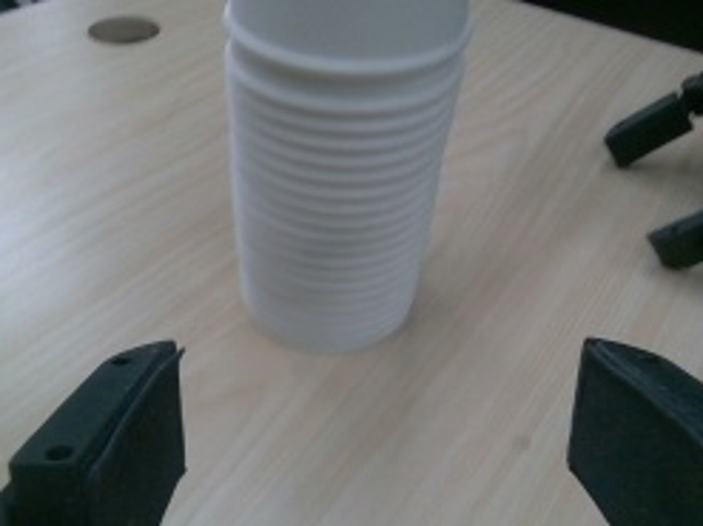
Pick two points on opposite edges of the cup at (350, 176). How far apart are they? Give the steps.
Actual span ≈ 6.7 cm
Endpoints: (231, 176), (436, 176)
Apparent span = 436 - 231 = 205 px
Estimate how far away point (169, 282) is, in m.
0.26
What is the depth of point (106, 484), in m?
0.07
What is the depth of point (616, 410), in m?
0.09
